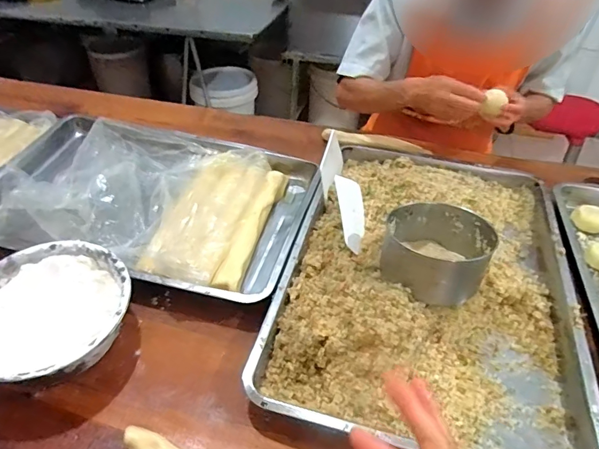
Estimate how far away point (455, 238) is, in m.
0.555
